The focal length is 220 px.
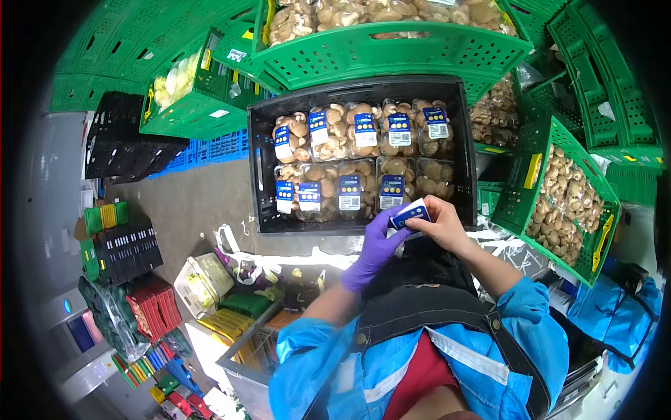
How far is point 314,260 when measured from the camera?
4.377 ft

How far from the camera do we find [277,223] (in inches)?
25.02

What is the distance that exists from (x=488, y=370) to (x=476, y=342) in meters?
0.08

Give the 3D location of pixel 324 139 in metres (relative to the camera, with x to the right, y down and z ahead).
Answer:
(-0.055, -0.226, 0.543)

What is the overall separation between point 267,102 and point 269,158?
18.2 cm

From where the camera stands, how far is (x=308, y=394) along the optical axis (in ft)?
0.59

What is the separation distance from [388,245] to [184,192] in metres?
1.97

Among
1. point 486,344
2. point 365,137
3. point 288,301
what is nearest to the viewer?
point 486,344

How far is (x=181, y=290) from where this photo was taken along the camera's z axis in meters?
1.54

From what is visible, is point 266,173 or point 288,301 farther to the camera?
point 288,301

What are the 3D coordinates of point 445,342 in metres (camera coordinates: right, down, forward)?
(0.106, 0.126, 0.185)

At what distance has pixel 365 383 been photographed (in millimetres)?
164

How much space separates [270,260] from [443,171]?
126.8 cm

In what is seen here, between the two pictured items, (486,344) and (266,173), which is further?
(266,173)

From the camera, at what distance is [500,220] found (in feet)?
1.81

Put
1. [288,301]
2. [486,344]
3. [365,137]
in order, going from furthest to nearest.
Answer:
[288,301]
[365,137]
[486,344]

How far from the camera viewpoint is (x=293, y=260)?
1.39 m

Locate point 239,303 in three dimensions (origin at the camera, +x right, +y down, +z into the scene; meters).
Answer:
(-0.766, 0.577, 1.352)

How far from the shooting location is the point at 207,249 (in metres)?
1.57

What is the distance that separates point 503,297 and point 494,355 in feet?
0.56

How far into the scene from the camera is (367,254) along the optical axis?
367 mm

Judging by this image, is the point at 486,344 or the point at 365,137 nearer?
the point at 486,344

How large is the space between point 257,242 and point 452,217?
134.8 centimetres
